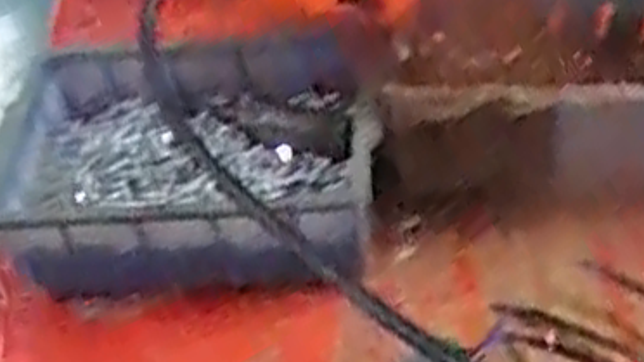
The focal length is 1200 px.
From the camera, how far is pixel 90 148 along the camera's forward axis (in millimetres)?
505

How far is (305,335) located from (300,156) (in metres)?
0.080

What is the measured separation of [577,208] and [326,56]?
11.7 cm

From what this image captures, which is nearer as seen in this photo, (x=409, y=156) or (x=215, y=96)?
(x=409, y=156)

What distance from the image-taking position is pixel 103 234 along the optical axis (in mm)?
454

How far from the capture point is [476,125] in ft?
1.467

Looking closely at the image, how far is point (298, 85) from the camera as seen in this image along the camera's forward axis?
1.646 feet

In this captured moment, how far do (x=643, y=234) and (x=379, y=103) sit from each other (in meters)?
0.111

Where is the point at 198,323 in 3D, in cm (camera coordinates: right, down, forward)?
(-4.7, 5.4, 46.4)

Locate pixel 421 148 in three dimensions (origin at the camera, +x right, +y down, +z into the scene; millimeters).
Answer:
(38, -12, 453)

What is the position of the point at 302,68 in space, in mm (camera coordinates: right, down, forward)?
(-8, -46, 496)

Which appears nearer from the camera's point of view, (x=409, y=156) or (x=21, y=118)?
(x=409, y=156)

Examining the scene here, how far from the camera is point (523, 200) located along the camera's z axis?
17.93 inches

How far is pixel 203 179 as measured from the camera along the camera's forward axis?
1.608 ft

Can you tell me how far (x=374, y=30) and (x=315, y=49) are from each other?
34 millimetres

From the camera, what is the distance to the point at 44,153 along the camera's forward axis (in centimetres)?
49.6

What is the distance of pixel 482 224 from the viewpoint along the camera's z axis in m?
0.464

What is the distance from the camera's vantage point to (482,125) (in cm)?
44.7

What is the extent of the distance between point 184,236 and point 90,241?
3.6 cm

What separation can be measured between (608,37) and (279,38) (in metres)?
0.131
